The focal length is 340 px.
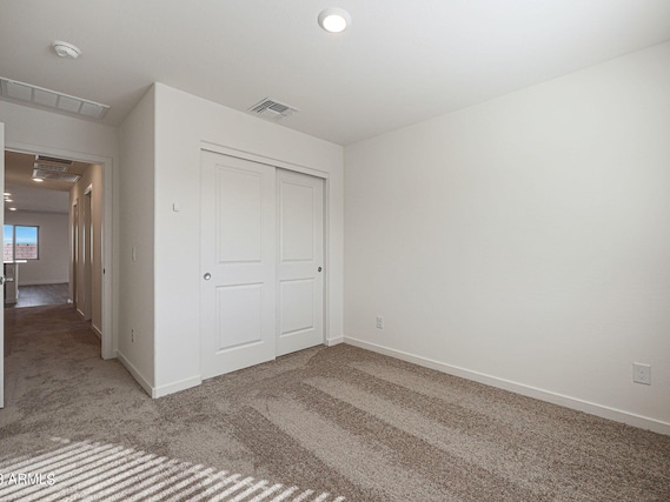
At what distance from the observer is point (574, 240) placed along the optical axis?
244cm

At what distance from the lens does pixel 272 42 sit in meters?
2.20

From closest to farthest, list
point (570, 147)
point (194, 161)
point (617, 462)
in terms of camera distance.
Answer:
point (617, 462), point (570, 147), point (194, 161)

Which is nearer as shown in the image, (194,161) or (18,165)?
(194,161)

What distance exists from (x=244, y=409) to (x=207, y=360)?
80 cm

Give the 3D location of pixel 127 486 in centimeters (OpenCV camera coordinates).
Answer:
(-102, 116, 169)

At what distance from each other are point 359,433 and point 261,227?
2.15 m

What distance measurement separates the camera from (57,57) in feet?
7.83

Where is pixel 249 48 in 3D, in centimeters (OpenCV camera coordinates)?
(-57, -136, 228)

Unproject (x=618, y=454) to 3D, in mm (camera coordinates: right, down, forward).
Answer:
(1646, 1180, 1886)

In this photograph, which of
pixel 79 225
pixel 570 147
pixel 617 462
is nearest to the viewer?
pixel 617 462

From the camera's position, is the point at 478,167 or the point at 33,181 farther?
the point at 33,181

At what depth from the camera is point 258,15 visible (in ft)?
6.41

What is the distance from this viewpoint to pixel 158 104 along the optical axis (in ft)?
8.97

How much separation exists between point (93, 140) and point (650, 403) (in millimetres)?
5207

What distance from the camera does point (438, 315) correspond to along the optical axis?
3.28 metres

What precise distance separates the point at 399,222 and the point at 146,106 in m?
2.57

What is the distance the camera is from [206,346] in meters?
3.09

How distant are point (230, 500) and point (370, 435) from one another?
2.92 ft

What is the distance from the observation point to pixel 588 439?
6.70 ft

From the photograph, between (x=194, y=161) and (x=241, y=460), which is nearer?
(x=241, y=460)

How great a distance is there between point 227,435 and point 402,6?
275 centimetres

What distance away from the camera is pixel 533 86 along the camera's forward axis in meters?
2.64
